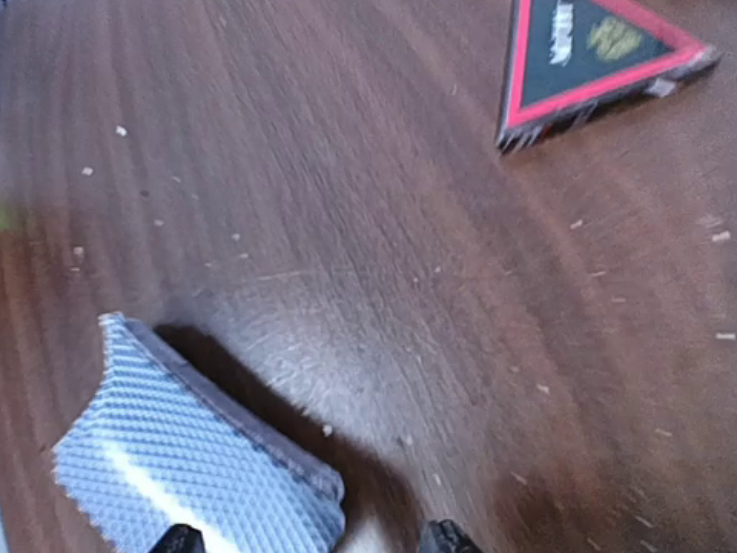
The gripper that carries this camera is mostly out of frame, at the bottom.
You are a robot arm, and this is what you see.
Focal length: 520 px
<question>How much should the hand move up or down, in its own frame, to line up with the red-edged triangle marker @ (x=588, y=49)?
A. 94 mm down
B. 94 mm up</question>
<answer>B. 94 mm up</answer>
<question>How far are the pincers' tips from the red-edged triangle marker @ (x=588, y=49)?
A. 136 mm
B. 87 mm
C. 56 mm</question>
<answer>A. 136 mm</answer>
